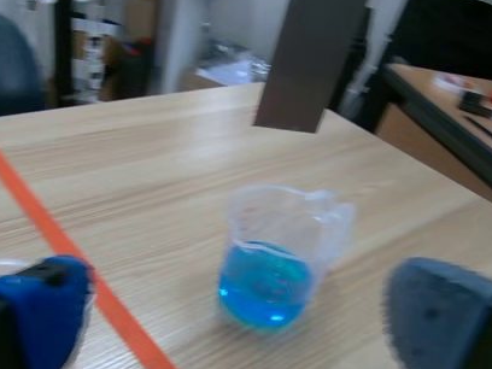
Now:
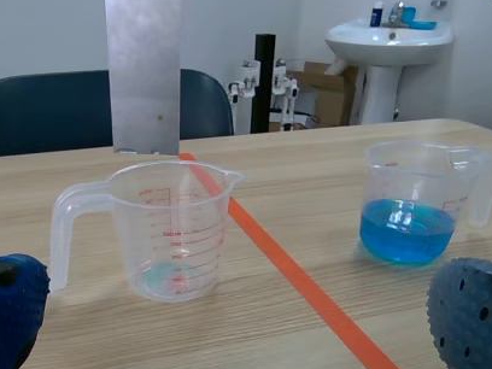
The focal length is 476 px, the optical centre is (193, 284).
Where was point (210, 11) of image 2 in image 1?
out of view
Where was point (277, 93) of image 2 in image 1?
[81, 0]
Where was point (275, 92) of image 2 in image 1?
out of view
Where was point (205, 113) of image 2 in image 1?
[5, 66]
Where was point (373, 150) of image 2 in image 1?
[233, 204]
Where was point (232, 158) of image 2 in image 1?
[51, 154]
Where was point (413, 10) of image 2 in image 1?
out of view
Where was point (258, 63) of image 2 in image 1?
out of view
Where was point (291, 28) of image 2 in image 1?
out of view
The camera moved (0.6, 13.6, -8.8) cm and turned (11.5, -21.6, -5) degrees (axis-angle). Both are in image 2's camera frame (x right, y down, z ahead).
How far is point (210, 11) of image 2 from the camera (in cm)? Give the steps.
Match in image 1: out of view, so can't triangulate
Estimated depth ≈ 211.2 cm
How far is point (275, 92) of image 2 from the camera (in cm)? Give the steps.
Match in image 1: out of view, so can't triangulate
Estimated depth ≈ 210.3 cm
